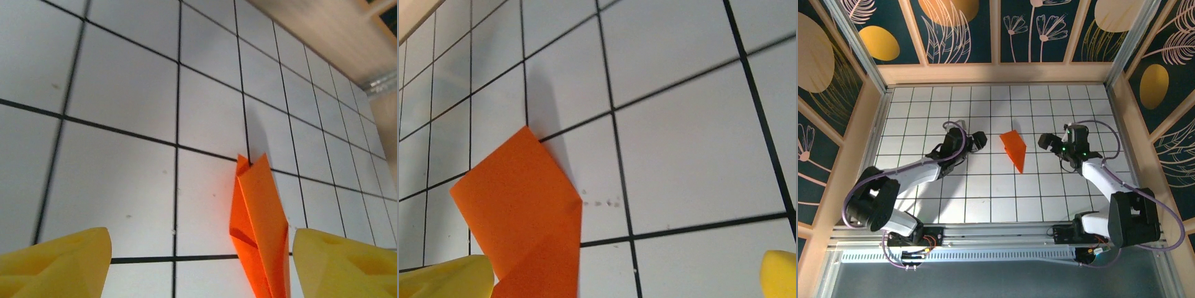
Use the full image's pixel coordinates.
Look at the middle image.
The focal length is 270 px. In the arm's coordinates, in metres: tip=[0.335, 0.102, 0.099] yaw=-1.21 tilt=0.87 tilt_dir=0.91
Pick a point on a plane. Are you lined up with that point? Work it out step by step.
Plane: at (527, 219)
Going straight down, the gripper lands at: (701, 251)
Offset right in the picture ≈ -0.140 m
Offset up in the picture ≈ 0.026 m
Picture right, in the arm's axes = (cos(yaw), sin(yaw)) = (cos(-1.21), sin(-1.21)) = (0.353, -0.936)
Picture up, in the arm's axes = (-sin(yaw), cos(yaw)) = (0.936, 0.353)
Move = offset right * picture right + offset up * picture up = -0.140 * (0.353, -0.936) + 0.026 * (0.936, 0.353) = (-0.025, 0.140) m
Goal = tip + move = (0.335, 0.102) + (-0.025, 0.140) = (0.310, 0.242) m
Distance to move = sqrt((-0.025)^2 + 0.140^2) = 0.142 m
Lined up (within 0.02 m)? 0.142 >= 0.02, so no
